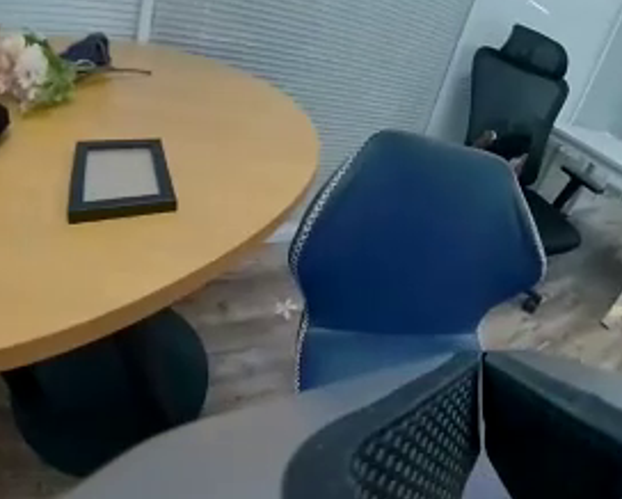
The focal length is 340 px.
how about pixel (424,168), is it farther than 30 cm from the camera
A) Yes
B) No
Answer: A
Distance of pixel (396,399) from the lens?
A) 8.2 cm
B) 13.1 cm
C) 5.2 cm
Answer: A
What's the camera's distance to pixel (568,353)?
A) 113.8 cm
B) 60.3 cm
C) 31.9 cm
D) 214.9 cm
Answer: A
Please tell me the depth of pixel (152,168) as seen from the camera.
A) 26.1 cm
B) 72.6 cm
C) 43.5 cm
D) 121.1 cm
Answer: C
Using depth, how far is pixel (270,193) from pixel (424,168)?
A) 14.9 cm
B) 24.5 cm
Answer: B
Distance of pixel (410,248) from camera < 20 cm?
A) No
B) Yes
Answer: A
